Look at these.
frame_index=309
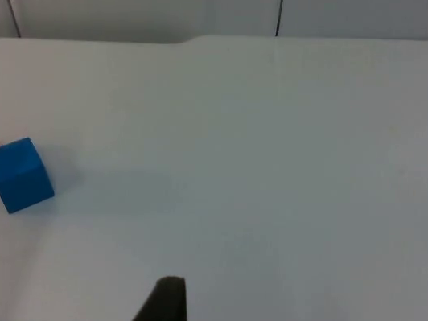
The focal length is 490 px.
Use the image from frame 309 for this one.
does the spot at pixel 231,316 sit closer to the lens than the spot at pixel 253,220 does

yes

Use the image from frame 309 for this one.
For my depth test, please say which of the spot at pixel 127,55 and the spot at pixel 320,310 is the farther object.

the spot at pixel 127,55

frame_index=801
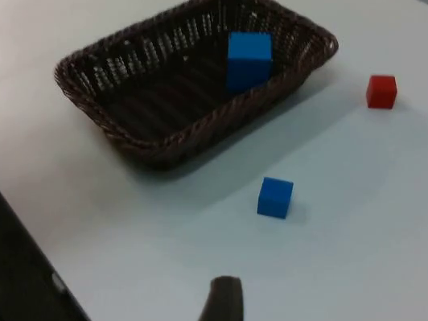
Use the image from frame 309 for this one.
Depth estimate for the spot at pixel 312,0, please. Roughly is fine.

~734 millimeters

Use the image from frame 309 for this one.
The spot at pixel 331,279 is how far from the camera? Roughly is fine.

~464 millimeters

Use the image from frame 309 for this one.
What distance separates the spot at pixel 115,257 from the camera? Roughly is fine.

~476 millimeters

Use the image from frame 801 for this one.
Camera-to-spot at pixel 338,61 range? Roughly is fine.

~666 millimeters

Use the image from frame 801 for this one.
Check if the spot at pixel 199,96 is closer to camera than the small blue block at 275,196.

no

